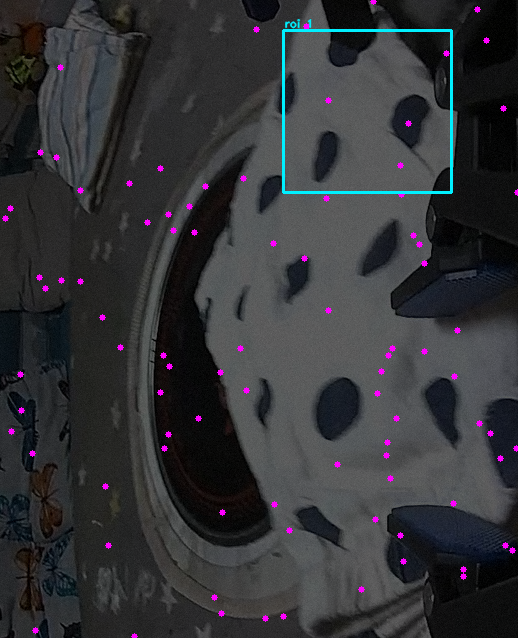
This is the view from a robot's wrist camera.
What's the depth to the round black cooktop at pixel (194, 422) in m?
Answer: 0.399 meters
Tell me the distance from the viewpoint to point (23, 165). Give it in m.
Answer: 2.411 meters
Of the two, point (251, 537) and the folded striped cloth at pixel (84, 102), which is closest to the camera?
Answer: Point (251, 537)
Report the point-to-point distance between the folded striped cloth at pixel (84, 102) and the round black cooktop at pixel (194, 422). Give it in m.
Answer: 0.419 meters
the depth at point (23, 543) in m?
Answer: 1.759 meters
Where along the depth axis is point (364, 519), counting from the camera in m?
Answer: 0.178 meters
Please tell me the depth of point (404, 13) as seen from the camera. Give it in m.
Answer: 0.266 meters
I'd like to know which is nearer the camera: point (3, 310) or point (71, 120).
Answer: Point (71, 120)
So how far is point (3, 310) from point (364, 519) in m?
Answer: 2.204 meters
